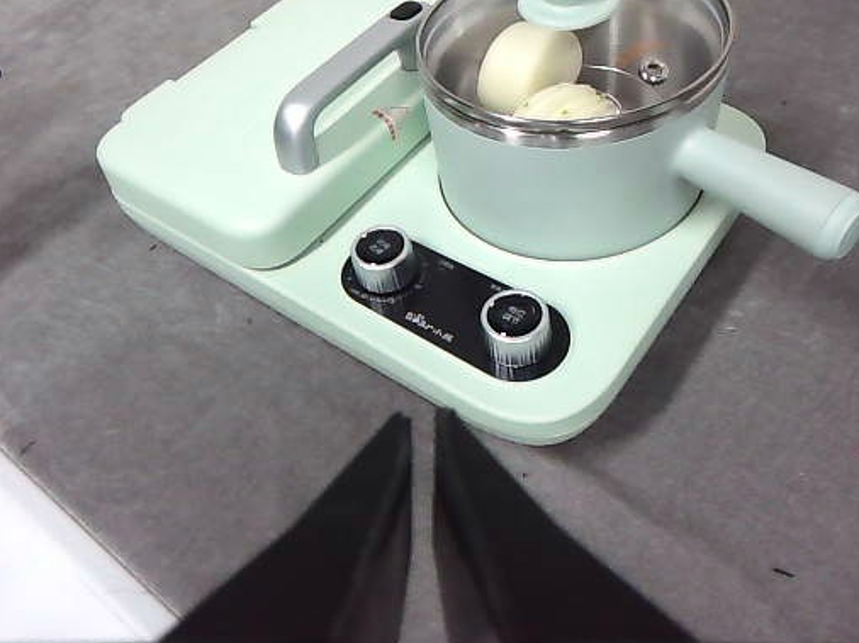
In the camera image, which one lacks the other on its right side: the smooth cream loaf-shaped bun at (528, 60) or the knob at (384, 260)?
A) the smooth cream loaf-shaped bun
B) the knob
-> A
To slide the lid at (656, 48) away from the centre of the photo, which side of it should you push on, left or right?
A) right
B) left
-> B
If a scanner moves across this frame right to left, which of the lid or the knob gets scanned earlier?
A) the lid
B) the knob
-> A
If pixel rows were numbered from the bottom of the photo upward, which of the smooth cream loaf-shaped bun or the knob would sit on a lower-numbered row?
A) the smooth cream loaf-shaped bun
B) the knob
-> B
